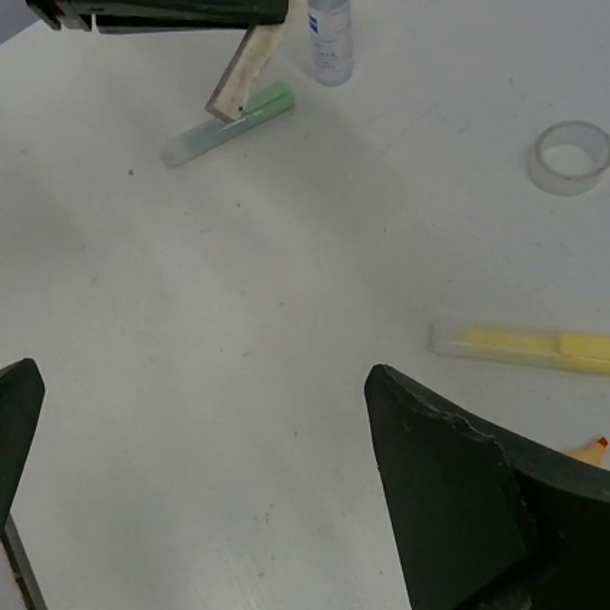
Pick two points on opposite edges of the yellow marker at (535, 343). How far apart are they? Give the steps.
Real span ≈ 2.4 cm
Edge pixels: (533, 365), (537, 328)
Apparent span = √((537 - 533)² + (365 - 328)²) = 37 px
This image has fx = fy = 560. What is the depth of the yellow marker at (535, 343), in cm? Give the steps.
Depth = focal length × real span / apparent span = 560 × 2.4 / 37 = 36.3 cm
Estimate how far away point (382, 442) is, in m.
0.139
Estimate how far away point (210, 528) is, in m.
0.364
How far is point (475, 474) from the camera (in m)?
0.088
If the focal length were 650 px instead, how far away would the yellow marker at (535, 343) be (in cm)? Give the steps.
Depth = focal length × real span / apparent span = 650 × 2.4 / 37 = 42.2 cm
